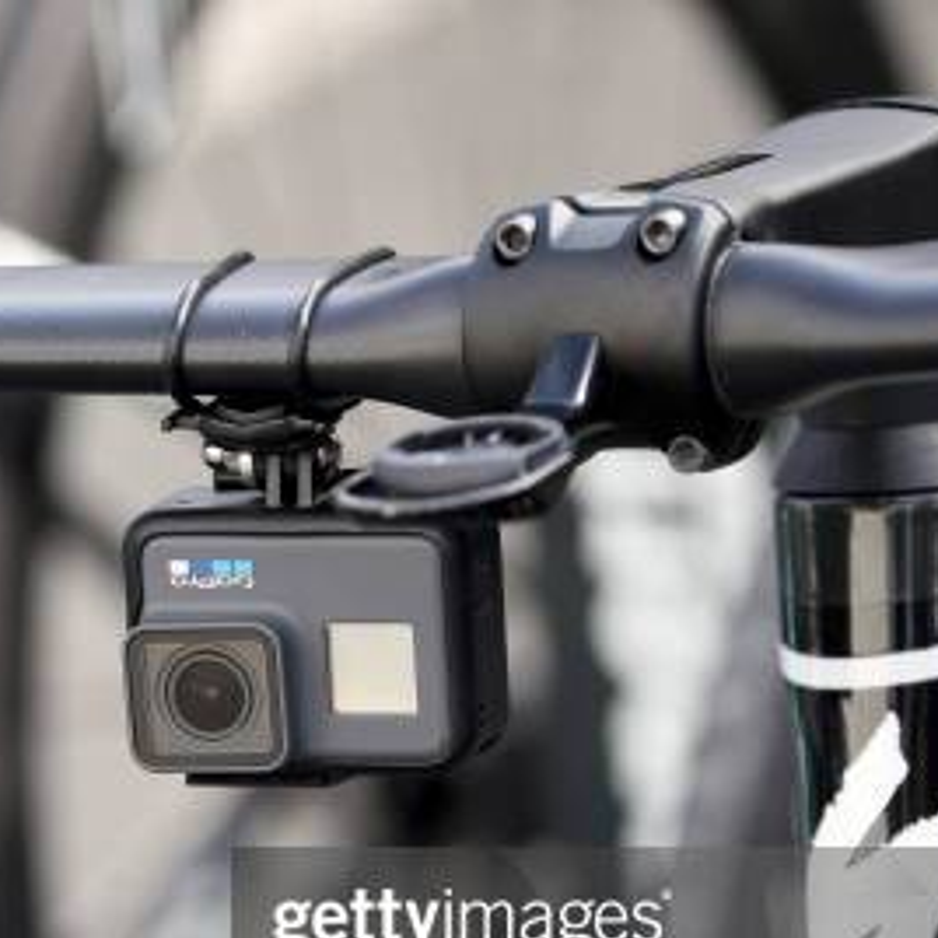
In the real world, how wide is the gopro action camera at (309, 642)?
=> I'd put it at 7.0 centimetres.
